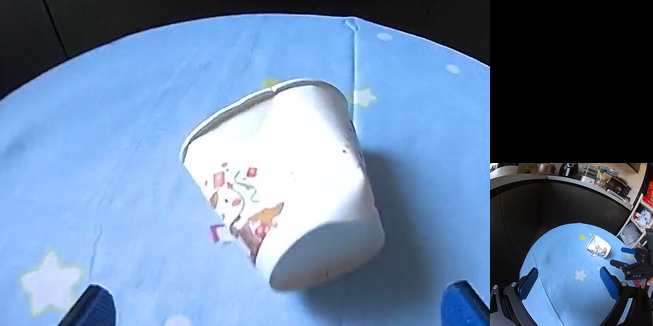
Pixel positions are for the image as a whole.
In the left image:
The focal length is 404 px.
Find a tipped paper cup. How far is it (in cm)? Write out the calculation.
Location: (289, 186)
Endpoints: (219, 219), (361, 155)
Size in pixels = sqrt((361 - 219)**2 + (219 - 155)**2) = 156 px
True size ~ 6.3 cm
Depth = focal length * true size / size in pixels = 404 * 6.3 / 156 = 16.3 cm
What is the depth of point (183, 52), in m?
0.274
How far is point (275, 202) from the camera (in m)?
0.153
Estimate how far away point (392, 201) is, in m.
0.201
